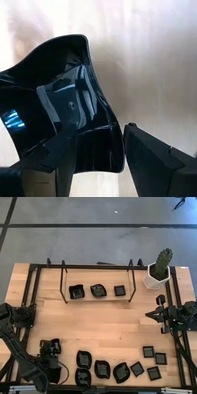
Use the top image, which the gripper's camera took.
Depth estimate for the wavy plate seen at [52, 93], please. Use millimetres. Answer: It's about 112 mm away.
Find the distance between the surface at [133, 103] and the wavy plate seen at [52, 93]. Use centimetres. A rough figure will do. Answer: I get 6 cm.
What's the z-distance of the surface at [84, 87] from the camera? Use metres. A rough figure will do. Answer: Roughly 0.11 m from the viewpoint.
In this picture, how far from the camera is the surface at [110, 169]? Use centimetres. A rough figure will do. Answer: About 11 cm.
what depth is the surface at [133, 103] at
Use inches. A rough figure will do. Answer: That's 5 in.
